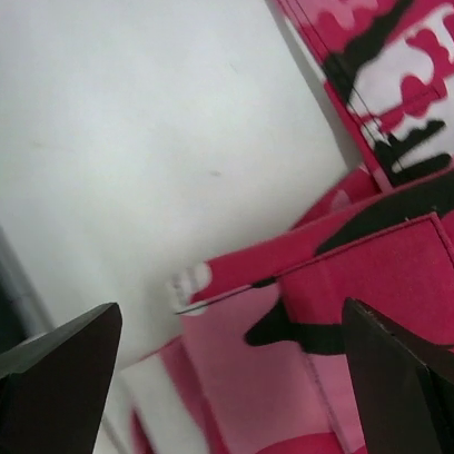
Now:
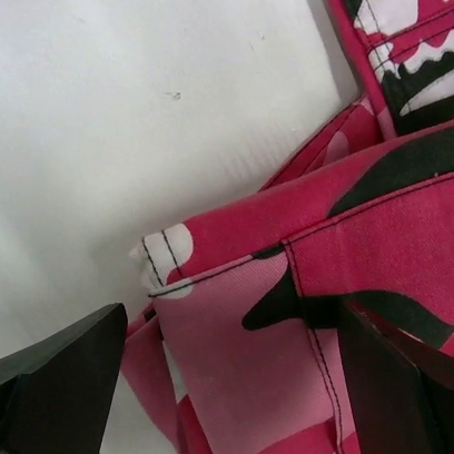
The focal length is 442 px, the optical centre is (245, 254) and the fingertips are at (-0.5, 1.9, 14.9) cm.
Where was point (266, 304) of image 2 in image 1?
[263, 324]
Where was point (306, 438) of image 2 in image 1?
[315, 445]
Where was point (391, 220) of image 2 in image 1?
[370, 258]
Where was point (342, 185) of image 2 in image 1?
[327, 231]
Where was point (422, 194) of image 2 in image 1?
[396, 235]
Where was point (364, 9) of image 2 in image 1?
[354, 98]
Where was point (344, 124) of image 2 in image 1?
[345, 184]
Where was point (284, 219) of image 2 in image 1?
[278, 258]
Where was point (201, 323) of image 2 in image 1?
[213, 336]
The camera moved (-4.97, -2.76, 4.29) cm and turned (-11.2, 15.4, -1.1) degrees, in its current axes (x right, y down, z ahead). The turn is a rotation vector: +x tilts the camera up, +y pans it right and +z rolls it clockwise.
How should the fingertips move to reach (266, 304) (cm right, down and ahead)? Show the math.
Same point in image 1: (263, 324)
Lens distortion: small
Corrected for the turn = (263, 324) rotated by (11.2, -15.4, 1.1) degrees = (142, 236)
Disparity in x = 142 − 266 = -124 px
Pixels from centre = 142 − 245 = -103 px
Depth = (focal length × move right − pixels from centre × move ahead) / disparity = (442 × (-4.97) − (-103) × 4.29) / (-124) = (-2196.74 − (-441.87)) / (-124) = -1754.87 / (-124) = 14.2 cm
Right of the camera = (x − centre x) × depth / focal length = (266 − 245) × 14.2 / 442 = 0.7 cm
Down from the camera = (y − centre y) × depth / focal length = (304 − 254) × 14.2 / 442 = 1.6 cm
From the fingertips = (right, down, depth) − fingertips = (0.7, 1.6, 14.2) − (-0.5, 1.9, 14.9) = (1.2, -0.3, -0.7) cm
Would closing now pinch that exact spot? yes
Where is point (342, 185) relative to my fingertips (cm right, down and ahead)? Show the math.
Same point in image 1: (327, 231)
Lens distortion: small
Corrected for the turn = (327, 231) rotated by (11.2, -15.4, 1.1) degrees = (209, 143)
Disparity in x = 209 − 342 = -133 px
Pixels from centre = 209 − 245 = -36 px
Depth = (focal length × move right − pixels from centre × move ahead) / disparity = (442 × (-4.97) − (-36) × 4.29) / (-133) = (-2196.74 − (-154.44)) / (-133) = -2042.3 / (-133) = 15.4 cm
Right of the camera = (x − centre x) × depth / focal length = (342 − 245) × 15.4 / 442 = 3.4 cm
Down from the camera = (y − centre y) × depth / focal length = (185 − 254) × 15.4 / 442 = -2.4 cm
From the fingertips = (right, down, depth) − fingertips = (3.4, -2.4, 15.4) − (-0.5, 1.9, 14.9) = (3.9, -4.3, 0.5) cm
Would closing now pinch that exact spot? no
